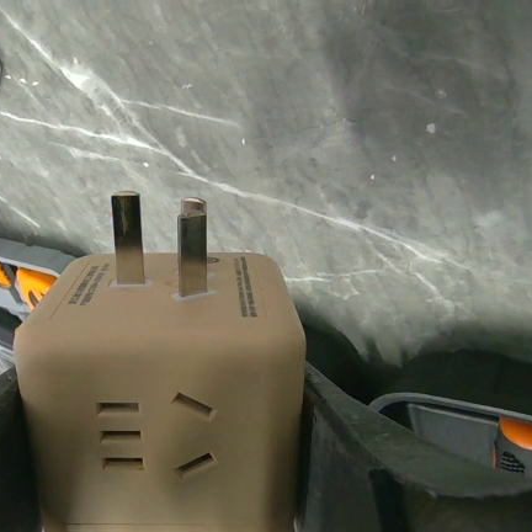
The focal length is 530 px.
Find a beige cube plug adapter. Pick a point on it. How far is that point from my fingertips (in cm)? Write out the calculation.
Where the fingertips would meet: pixel (175, 361), depth: about 14.9 cm
Beige cube plug adapter: pixel (160, 339), depth: about 10.0 cm
Ahead = object depth - fingertip depth = 10.0 - 14.9 = -4.9 cm
Right of the fingertips: about -0.1 cm
Down from the fingertips: about -1.0 cm
Total distance = sqrt(ahead^2 + right^2 + down^2) = sqrt((-4.9)^2 + (-0.1)^2 + (-1.0)^2) = 5.0 cm
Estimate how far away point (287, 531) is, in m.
0.115
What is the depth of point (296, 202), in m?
0.205
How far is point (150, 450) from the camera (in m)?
0.105
